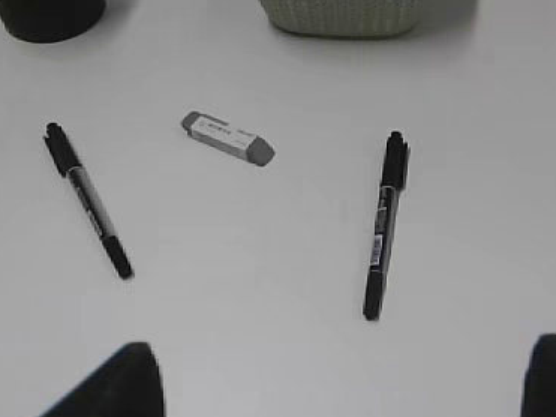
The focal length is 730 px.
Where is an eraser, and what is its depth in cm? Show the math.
Position in the image: (206, 128)
Opposite edges: (184, 119), (272, 157)
Span in pixels = sqrt((272 - 184)^2 + (157 - 119)^2) = 96 px
True span ≈ 6.5 cm
Distance = focal length * true span / span in pixels = 730 * 6.5 / 96 = 49.4 cm
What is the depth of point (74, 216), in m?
0.448
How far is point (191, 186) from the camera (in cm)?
46.1
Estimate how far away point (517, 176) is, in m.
0.460
